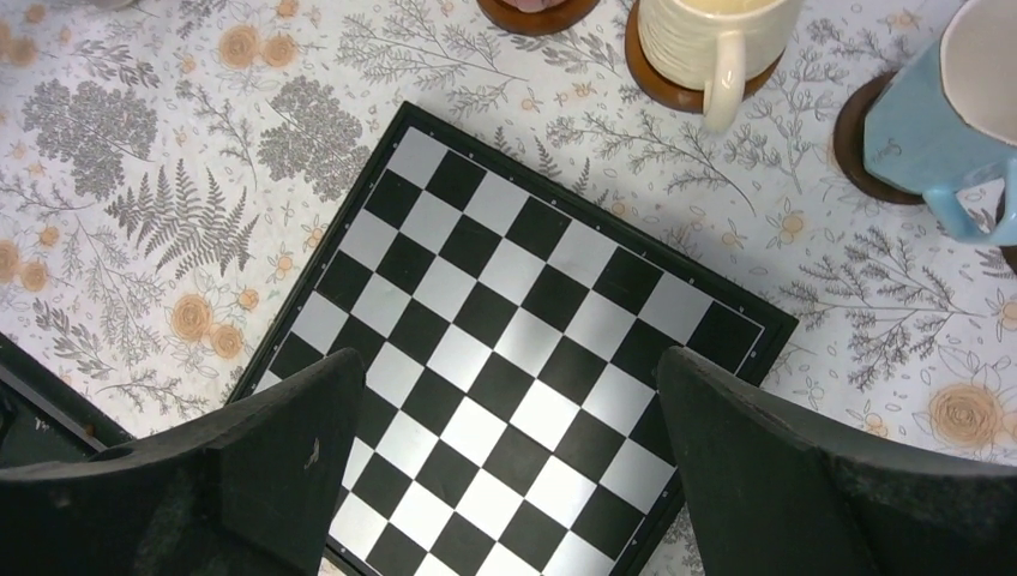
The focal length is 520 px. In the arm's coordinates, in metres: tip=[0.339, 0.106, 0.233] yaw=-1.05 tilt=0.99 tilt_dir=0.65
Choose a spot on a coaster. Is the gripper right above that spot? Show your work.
Coaster: pixel (854, 138)
Going straight down, the gripper lands at: (575, 351)
Gap right in the image ≈ 0.186 m
Gap up in the image ≈ 0.139 m
Image right, in the arm's axes = (cos(yaw), sin(yaw)) = (cos(-1.05), sin(-1.05)) = (0.498, -0.867)
Image up, in the arm's axes = (-sin(yaw), cos(yaw)) = (0.867, 0.498)
Move = gap right · image right + gap up · image up = 0.186 · (0.498, -0.867) + 0.139 · (0.867, 0.498) = (0.213, -0.092) m
Target = tip + move = (0.339, 0.106) + (0.213, -0.092) = (0.552, 0.014) m
Length of the move = √(0.213² + (-0.092)²) = 0.232 m
Lined up (within 0.02 m)? 0.232 ≥ 0.02, so no
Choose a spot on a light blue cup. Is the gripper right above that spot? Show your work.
Light blue cup: pixel (930, 108)
Going straight down, the gripper lands at: (575, 351)
Gap right in the image ≈ 0.183 m
Gap up in the image ≈ 0.118 m
Image right, in the arm's axes = (cos(yaw), sin(yaw)) = (cos(-1.05), sin(-1.05)) = (0.498, -0.867)
Image up, in the arm's axes = (-sin(yaw), cos(yaw)) = (0.867, 0.498)
Move = gap right · image right + gap up · image up = 0.183 · (0.498, -0.867) + 0.118 · (0.867, 0.498) = (0.193, -0.100) m
Target = tip + move = (0.339, 0.106) + (0.193, -0.100) = (0.532, 0.006) m
Length of the move = √(0.193² + (-0.100)²) = 0.217 m
Lined up (within 0.02 m)? 0.217 ≥ 0.02, so no
